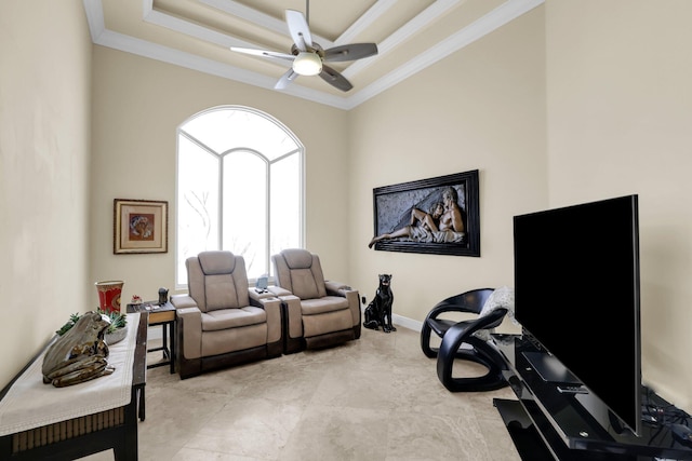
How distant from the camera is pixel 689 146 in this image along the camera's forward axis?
4.77 feet

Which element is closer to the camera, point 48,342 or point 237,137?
point 48,342

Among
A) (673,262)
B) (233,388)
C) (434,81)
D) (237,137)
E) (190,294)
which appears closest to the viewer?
(673,262)

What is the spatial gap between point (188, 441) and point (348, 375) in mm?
1405

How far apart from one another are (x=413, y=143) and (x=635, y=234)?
11.5ft

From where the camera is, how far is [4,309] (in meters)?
1.40

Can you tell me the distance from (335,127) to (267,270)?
8.67 ft

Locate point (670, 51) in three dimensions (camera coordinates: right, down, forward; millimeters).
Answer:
(1523, -841, 1531)

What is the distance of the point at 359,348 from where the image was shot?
3754 mm

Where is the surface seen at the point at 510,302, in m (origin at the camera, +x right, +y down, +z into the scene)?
(1.40, 0.62, 2.78)

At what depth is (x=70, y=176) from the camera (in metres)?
2.64

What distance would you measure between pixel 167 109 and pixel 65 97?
1.81 metres

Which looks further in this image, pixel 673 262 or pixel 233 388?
pixel 233 388

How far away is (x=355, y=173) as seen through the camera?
18.1ft

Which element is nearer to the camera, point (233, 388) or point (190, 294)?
point (233, 388)

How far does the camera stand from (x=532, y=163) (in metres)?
3.16

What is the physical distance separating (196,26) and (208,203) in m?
2.18

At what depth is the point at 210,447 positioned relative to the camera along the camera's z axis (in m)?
2.00

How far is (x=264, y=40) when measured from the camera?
13.3 feet

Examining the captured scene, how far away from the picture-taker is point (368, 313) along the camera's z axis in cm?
450

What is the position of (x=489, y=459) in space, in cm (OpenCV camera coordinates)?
(83, 132, 189)

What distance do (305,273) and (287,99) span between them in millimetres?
2751

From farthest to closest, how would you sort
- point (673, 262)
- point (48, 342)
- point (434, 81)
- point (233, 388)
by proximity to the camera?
point (434, 81) > point (233, 388) > point (48, 342) > point (673, 262)
